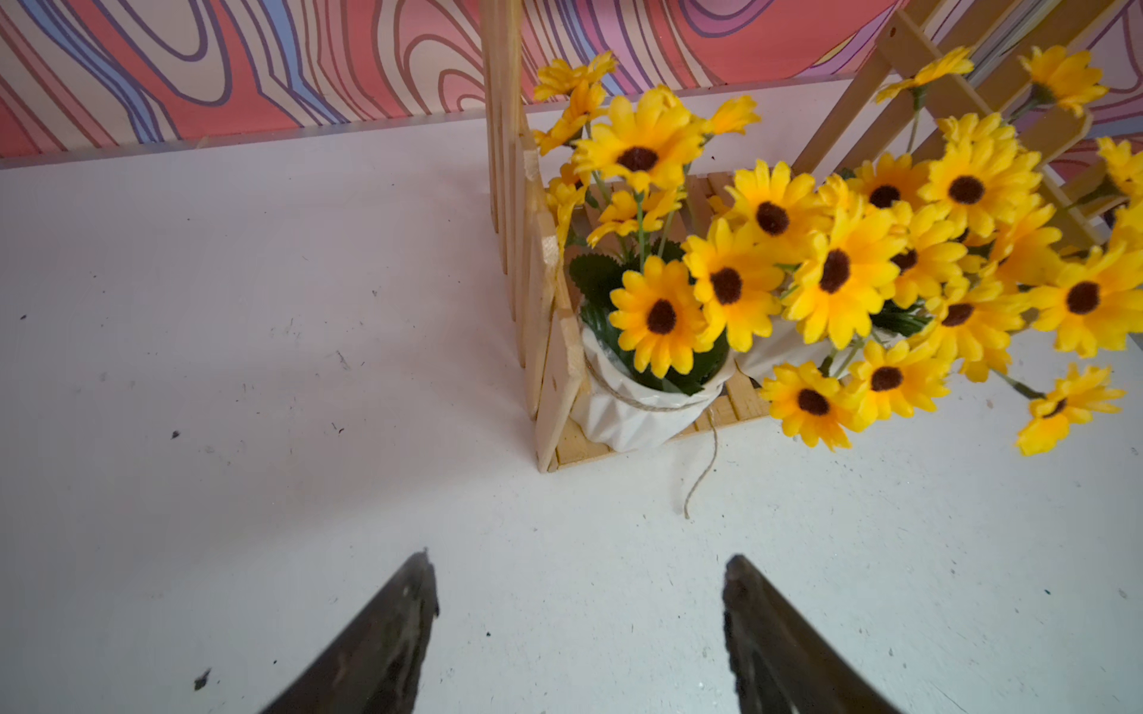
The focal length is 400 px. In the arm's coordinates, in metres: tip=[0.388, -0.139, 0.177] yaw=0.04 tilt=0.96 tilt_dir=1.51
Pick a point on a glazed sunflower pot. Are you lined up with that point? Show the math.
Glazed sunflower pot: at (625, 425)
Where the gripper would land if lowered straight down: (533, 577)
Error right in the picture ≈ 0.041 m
Error up in the picture ≈ 0.066 m
Picture right, in the arm's axes = (cos(yaw), sin(yaw)) = (cos(0.04), sin(0.04)) = (0.999, 0.040)
Picture up, in the arm's axes = (-sin(yaw), cos(yaw)) = (-0.040, 0.999)
Move = error right · picture right + error up · picture up = 0.041 · (0.999, 0.040) + 0.066 · (-0.040, 0.999) = (0.038, 0.068) m
Goal = tip + move = (0.388, -0.139) + (0.038, 0.068) = (0.426, -0.071) m
Distance to move = √(0.038² + 0.068²) = 0.078 m
Lined up (within 0.02 m)? 0.078 ≥ 0.02, so no
